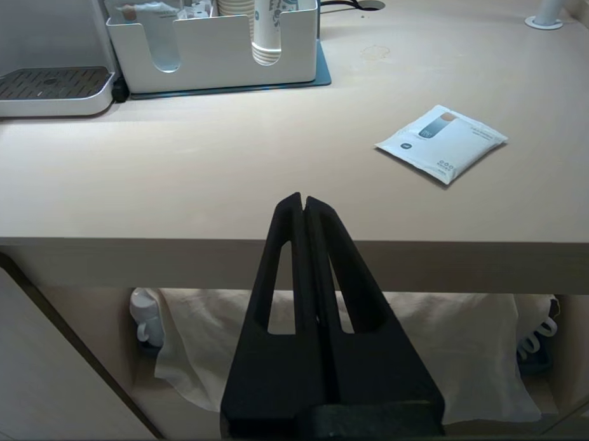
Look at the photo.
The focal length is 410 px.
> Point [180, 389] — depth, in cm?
Roughly 79.2 centimeters.
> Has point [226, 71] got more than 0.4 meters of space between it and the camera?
yes
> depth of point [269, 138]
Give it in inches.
20.8 inches from the camera.
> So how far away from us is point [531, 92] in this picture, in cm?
Approximately 59.0 centimeters.
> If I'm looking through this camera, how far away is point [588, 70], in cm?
The depth is 62.7 centimeters.
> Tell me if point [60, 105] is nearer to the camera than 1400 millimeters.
yes
